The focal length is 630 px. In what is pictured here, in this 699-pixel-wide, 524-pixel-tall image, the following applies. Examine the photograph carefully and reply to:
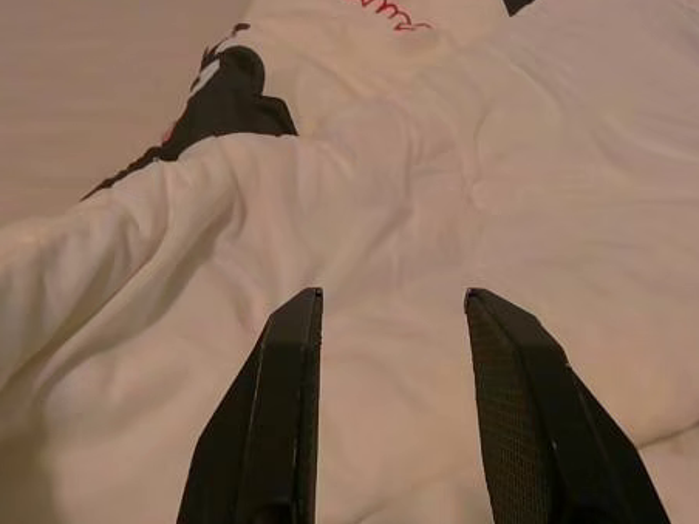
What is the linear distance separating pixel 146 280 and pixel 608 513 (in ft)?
0.943

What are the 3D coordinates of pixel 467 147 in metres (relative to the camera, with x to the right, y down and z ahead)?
(0.085, -0.082, 0.450)

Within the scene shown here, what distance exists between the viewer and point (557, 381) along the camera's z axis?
0.083 m

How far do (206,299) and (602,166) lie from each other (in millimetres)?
274

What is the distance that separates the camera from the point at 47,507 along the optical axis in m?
0.277

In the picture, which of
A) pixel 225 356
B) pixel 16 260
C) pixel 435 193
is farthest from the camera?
pixel 435 193

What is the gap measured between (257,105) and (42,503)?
0.990ft

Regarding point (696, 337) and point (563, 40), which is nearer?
point (696, 337)

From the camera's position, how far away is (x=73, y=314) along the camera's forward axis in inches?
11.23

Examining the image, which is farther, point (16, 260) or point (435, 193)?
point (435, 193)

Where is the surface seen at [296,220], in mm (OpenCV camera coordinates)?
(-34, -27, 399)

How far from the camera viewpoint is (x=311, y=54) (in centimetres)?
53.5

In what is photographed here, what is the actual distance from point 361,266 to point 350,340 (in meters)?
0.054

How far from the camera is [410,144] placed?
0.449 meters

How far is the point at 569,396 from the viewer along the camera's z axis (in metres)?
0.080

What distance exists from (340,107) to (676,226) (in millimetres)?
250

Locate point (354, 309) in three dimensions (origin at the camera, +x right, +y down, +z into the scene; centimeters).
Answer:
(0.3, 2.7, 35.9)

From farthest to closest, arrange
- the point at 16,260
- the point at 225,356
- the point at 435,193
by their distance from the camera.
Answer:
1. the point at 435,193
2. the point at 225,356
3. the point at 16,260

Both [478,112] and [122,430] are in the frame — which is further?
[478,112]

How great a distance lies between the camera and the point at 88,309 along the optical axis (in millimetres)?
294

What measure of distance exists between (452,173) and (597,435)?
370 mm

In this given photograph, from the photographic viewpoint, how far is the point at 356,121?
1.526ft

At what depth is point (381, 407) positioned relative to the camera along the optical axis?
0.315m
